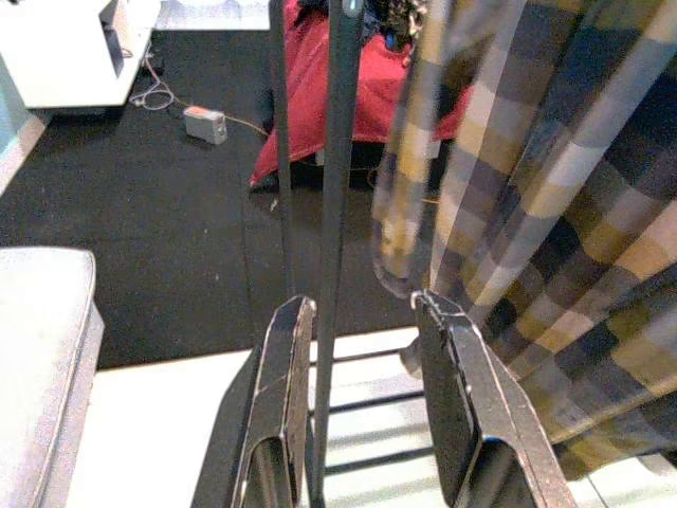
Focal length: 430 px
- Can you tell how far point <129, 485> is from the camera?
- 79.0 centimetres.
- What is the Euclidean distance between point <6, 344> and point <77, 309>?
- 10.9 centimetres.
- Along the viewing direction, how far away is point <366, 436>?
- 87.4 centimetres.
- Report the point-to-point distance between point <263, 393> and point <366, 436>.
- 86.9 centimetres.
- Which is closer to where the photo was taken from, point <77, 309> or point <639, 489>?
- Point <77, 309>.
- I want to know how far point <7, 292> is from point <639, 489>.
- 118.9 centimetres.
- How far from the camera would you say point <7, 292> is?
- 69.2 centimetres.
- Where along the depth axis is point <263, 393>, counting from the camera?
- 7.5 centimetres.
